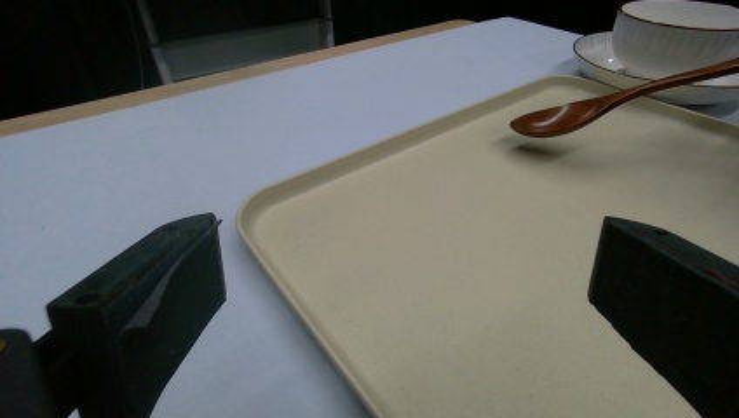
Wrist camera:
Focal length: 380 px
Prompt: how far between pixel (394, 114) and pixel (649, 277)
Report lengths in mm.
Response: 307

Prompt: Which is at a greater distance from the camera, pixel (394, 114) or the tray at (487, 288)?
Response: pixel (394, 114)

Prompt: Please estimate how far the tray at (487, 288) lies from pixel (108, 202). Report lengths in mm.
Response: 250

